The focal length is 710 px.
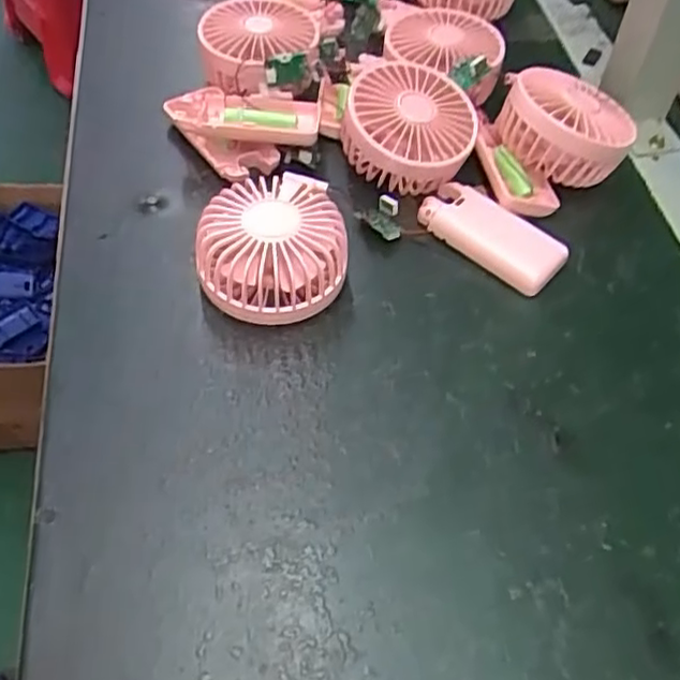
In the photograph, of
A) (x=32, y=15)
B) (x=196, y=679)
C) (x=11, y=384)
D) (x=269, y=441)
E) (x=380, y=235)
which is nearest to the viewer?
(x=196, y=679)

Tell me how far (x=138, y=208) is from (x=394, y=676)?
1.045 ft

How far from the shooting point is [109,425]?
0.370 m

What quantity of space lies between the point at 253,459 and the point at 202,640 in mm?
90

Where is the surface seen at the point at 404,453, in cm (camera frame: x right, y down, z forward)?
(3.3, 5.8, 36.4)

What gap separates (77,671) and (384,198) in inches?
12.27

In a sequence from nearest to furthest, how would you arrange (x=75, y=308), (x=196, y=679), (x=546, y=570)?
(x=196, y=679) → (x=546, y=570) → (x=75, y=308)

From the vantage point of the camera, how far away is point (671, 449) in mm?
378

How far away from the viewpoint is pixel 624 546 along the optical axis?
347 mm

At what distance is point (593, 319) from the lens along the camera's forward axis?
43.2 cm

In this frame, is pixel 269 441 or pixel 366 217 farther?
pixel 366 217

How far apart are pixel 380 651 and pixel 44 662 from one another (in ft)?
0.469

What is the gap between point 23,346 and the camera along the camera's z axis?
3.231 feet

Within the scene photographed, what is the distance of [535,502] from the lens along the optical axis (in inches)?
13.92

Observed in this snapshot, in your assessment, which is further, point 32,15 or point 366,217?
point 32,15

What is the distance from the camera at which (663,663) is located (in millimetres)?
315

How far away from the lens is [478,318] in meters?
0.422

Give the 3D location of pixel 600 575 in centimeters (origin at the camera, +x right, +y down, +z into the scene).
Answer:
(12.4, 11.2, 33.7)

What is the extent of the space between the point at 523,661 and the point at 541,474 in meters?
0.093

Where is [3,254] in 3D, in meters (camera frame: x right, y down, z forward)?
(-0.501, -0.127, 1.052)

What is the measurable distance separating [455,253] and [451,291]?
36mm

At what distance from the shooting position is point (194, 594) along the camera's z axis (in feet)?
1.048

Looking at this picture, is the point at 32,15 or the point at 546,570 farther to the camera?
the point at 32,15
